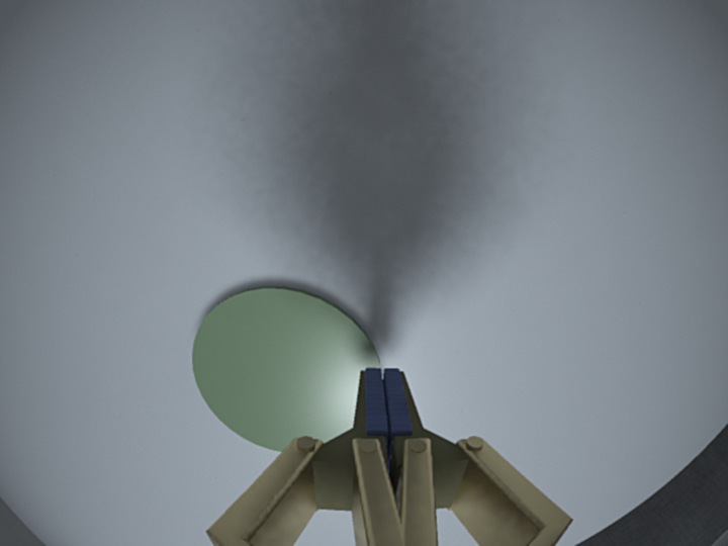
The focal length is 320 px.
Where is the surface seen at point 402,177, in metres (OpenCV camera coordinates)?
(0.015, -0.037, 0.117)

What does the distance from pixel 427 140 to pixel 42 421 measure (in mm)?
364

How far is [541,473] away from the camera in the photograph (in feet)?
0.525

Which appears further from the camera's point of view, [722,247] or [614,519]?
[614,519]

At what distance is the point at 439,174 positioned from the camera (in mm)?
117

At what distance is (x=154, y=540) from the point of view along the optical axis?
0.191 m

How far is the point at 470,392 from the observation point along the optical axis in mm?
141

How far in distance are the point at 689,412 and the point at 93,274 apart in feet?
1.511

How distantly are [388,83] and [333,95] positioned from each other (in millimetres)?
22

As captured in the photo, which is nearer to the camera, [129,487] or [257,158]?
[257,158]

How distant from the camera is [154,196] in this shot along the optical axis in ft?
0.384

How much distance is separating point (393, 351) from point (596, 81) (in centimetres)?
16.4

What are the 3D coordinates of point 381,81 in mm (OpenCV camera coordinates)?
(7, -75, 108)

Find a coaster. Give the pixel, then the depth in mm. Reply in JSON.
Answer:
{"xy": [281, 365], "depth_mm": 131}

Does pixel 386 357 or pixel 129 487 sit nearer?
pixel 386 357

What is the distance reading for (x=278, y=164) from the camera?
0.379ft

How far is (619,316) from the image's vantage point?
13.3 centimetres

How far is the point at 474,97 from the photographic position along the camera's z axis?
10.9 centimetres
